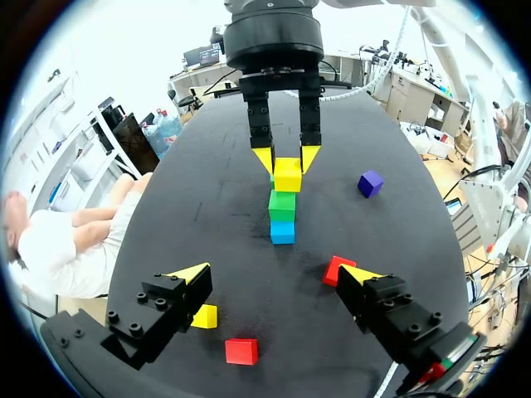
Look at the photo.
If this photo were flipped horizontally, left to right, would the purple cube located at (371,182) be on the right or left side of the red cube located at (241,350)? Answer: left
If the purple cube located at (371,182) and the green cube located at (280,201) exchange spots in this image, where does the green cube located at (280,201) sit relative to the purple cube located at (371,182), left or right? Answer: right
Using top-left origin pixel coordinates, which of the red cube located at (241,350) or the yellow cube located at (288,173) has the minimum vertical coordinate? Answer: the yellow cube
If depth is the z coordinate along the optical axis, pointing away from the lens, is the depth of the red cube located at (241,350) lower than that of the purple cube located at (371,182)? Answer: yes
